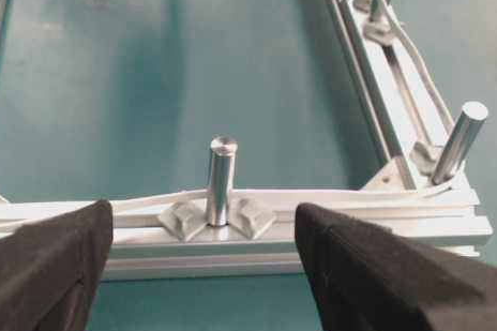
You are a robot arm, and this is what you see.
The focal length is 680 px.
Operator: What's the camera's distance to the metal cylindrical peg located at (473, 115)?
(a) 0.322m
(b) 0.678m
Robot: a
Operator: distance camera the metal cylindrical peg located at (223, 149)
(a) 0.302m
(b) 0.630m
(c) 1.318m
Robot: a
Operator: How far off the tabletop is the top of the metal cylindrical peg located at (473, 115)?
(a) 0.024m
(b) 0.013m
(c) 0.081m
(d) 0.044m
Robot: c
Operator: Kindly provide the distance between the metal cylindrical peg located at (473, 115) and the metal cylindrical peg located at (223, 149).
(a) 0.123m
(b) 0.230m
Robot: a
